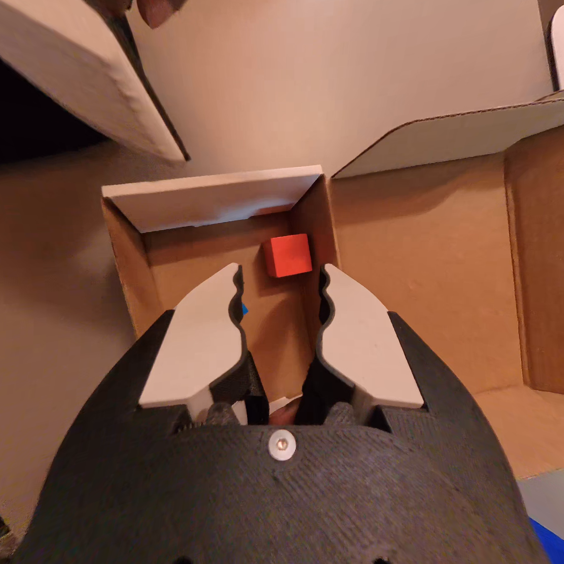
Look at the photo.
How far apart, point to point, are the point at (x=396, y=51) and the point at (x=153, y=49)? Answer in centimeters. No need to be exact.
19 centimetres
How far apart, point to point, are the point at (x=346, y=366) and the point at (x=10, y=92)? Answer in centimeters. No need to be exact.
20 centimetres
How far apart, point to point, are the point at (x=256, y=291) and the point at (x=561, y=70)? Answer in centimeters. No need to be exact.
39 centimetres
Would you say the point at (x=396, y=51) lies more than 30 centimetres from where the camera is? Return a boolean.
false
